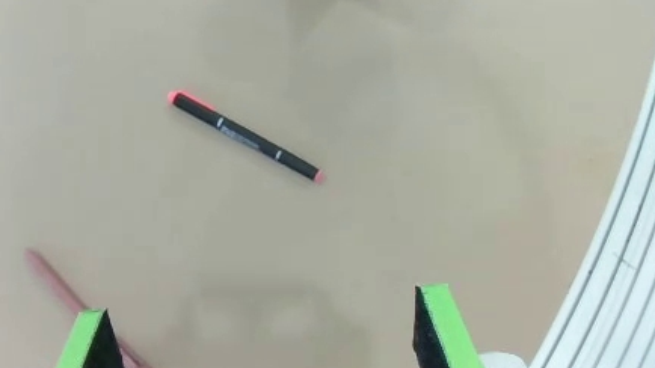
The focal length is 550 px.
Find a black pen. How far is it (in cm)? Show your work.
Pixel: (186, 103)
Opposite edges: (171, 93), (323, 180)
Size in pixels = sqrt((323 - 171)**2 + (180 - 93)**2) = 175 px
Real size ~ 13.8 cm
Depth = focal length * real size / size in pixels = 550 * 13.8 / 175 = 43.4 cm
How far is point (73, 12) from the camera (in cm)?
46.6
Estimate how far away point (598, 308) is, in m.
0.505
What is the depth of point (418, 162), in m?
0.419
